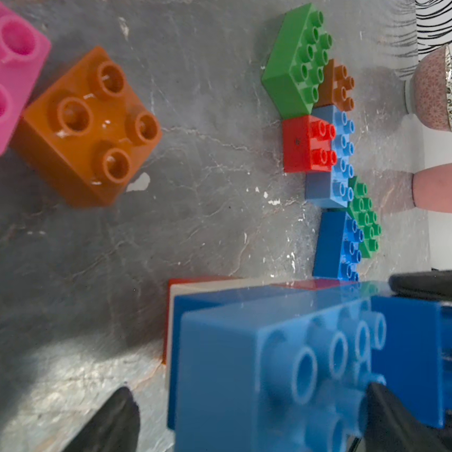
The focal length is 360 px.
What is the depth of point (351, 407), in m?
0.079
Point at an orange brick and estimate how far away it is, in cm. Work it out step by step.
Position in the image: (86, 137)
Edges: (45, 179), (133, 91)
Size in pixels = sqrt((133 - 45)**2 + (179 - 91)**2) = 124 px
True size ~ 3.5 cm
Distance from the camera = focal length * true size / size in pixels = 360 * 3.5 / 124 = 10.2 cm
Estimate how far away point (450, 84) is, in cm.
52.3
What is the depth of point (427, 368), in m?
0.100
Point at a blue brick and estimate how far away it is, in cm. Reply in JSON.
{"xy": [276, 372], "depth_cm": 6.1}
